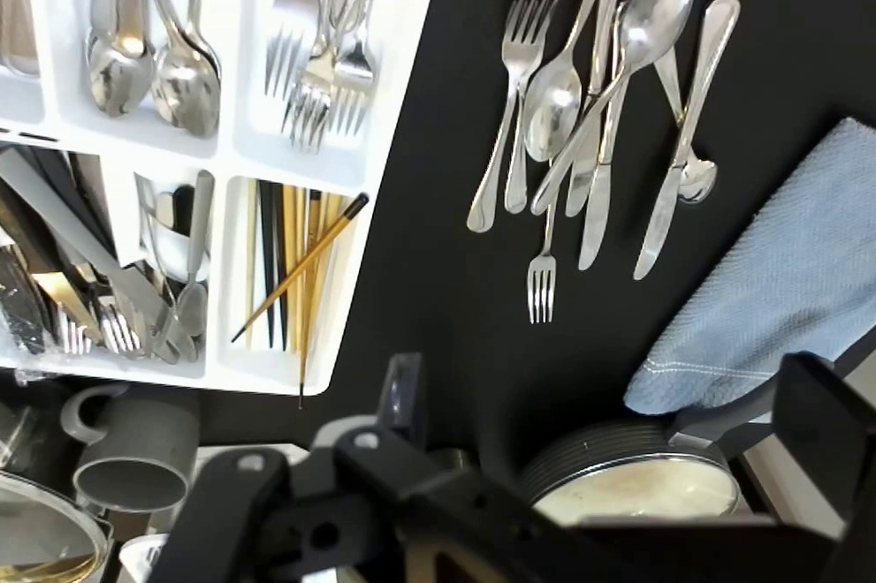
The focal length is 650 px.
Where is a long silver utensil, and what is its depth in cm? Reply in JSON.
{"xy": [666, 200], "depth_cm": 50.7}
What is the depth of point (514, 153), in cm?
46.9
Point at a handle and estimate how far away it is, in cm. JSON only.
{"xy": [88, 434], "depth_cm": 52.2}
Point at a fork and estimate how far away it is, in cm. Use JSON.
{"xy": [517, 32], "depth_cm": 41.0}
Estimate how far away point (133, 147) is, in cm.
39.3
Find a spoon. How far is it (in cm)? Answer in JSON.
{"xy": [186, 85], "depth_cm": 38.7}
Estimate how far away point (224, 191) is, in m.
0.419
